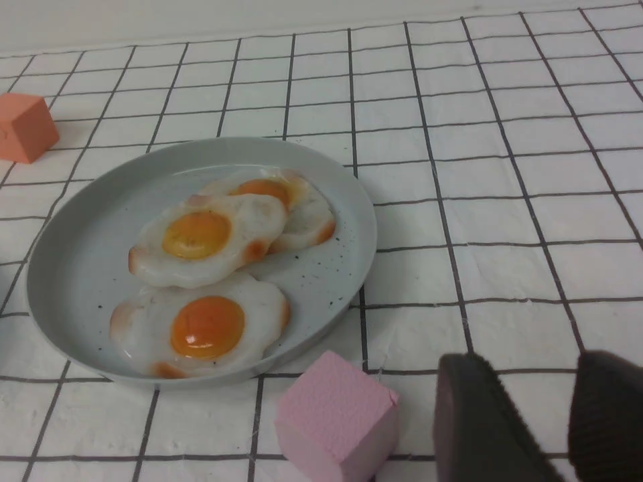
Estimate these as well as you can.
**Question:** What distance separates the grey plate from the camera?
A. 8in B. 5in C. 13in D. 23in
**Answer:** C

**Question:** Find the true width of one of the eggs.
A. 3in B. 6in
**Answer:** A

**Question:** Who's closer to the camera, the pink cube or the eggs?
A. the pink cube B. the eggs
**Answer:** A

